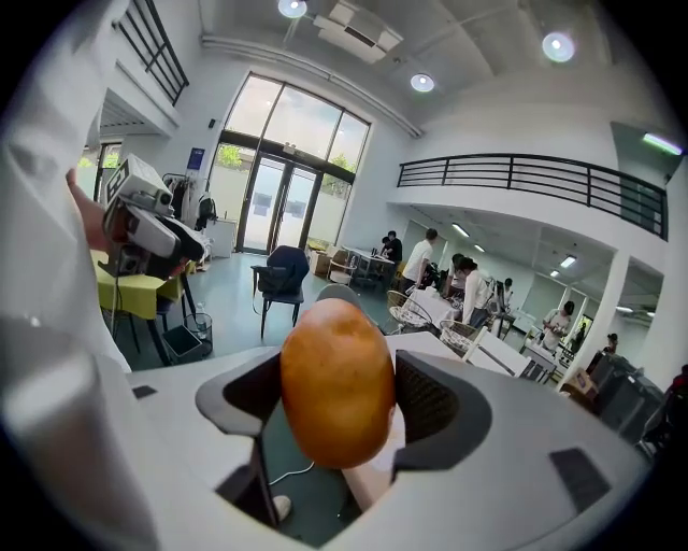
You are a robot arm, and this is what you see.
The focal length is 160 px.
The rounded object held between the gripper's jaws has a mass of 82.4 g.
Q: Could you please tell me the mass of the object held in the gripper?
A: The object held in the gripper has a mass of 82.4 g.
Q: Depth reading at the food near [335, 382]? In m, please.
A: 0.07 m
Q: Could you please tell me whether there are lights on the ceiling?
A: Yes, there are.
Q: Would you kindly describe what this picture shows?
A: A gripper holds a rounded orange-brown object in a bright, high-ceilinged room with a balcony, glass doors and several people working around tables in the background.
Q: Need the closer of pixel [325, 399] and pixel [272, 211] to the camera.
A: pixel [325, 399]
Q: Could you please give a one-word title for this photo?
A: Workshop
